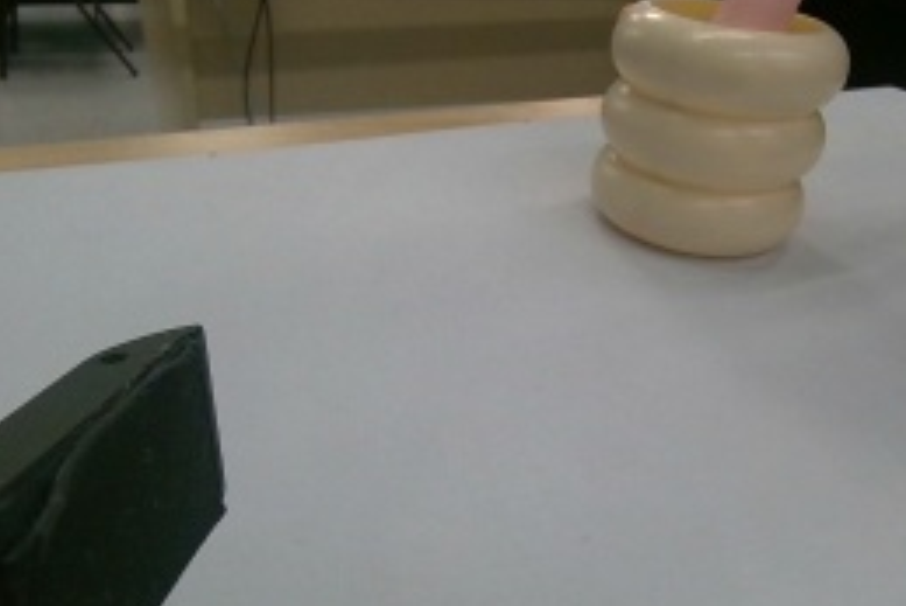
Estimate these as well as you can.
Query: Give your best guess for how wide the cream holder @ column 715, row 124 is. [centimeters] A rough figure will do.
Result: 10 centimeters
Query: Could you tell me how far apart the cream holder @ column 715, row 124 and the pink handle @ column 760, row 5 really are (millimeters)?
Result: 52 millimeters
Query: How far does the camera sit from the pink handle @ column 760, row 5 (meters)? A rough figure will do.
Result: 0.31 meters
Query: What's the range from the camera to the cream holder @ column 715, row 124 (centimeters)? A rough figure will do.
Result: 32 centimeters
